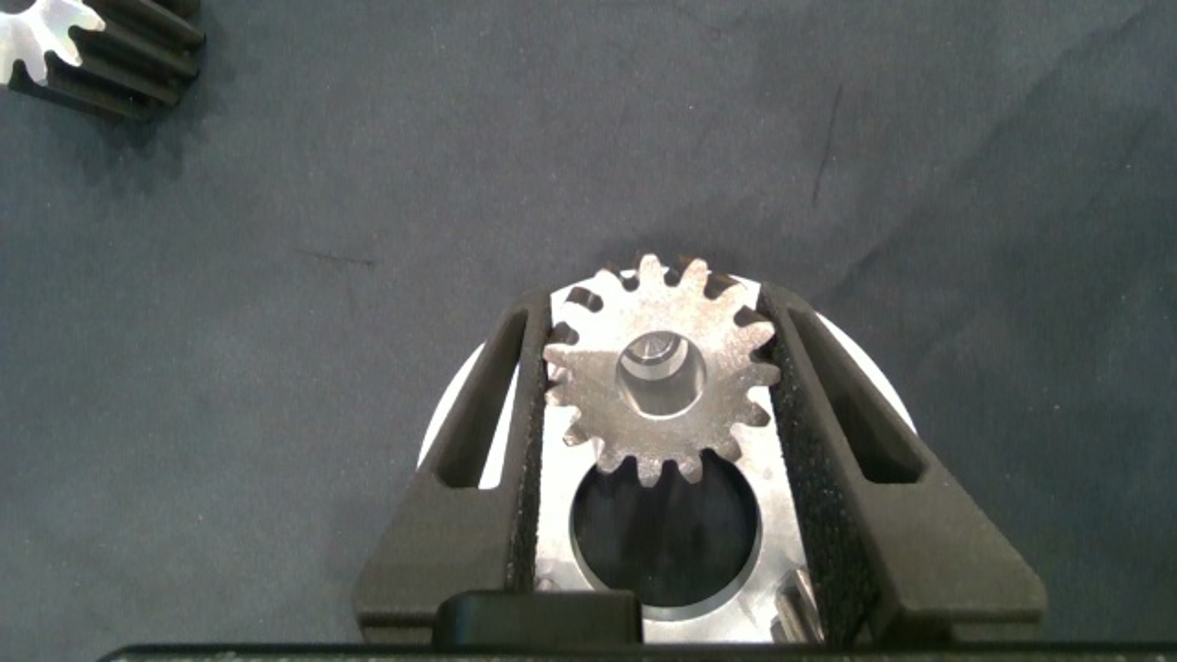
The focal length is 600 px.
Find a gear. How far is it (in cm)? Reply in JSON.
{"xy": [639, 405], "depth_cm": 10.8}
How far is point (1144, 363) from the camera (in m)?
0.151
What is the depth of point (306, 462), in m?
0.176
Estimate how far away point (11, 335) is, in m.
0.184
